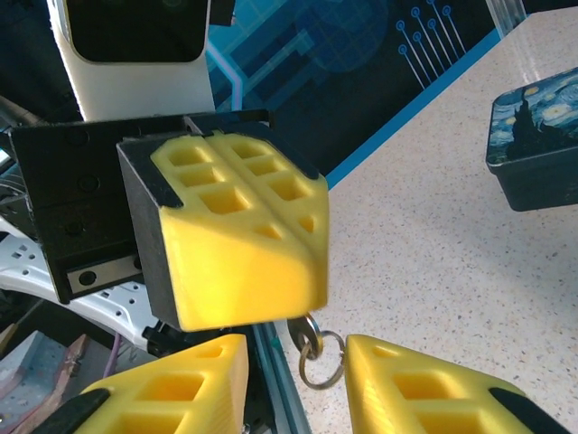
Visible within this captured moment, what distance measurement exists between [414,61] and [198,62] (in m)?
0.700

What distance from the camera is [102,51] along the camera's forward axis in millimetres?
109

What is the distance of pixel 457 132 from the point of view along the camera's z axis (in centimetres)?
55.2

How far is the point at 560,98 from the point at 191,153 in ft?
1.335

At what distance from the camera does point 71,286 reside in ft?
0.425

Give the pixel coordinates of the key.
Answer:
(305, 330)

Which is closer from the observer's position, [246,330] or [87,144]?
[87,144]

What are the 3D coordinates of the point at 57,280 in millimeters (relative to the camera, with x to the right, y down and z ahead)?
(-84, 22, 127)

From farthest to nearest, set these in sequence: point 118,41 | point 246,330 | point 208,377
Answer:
point 246,330 → point 118,41 → point 208,377

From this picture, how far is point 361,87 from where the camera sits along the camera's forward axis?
705 mm

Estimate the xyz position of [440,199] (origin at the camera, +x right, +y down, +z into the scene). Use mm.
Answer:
(203, -29, 477)

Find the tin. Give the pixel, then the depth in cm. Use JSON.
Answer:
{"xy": [536, 146], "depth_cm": 33.4}

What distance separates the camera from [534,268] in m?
0.333

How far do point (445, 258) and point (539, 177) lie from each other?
0.410 feet

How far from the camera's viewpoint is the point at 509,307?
1.061 ft

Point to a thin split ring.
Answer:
(321, 363)

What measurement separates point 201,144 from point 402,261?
38.3cm

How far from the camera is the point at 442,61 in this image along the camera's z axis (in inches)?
28.54

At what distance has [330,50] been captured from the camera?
66.2cm

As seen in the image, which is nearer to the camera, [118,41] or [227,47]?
[118,41]
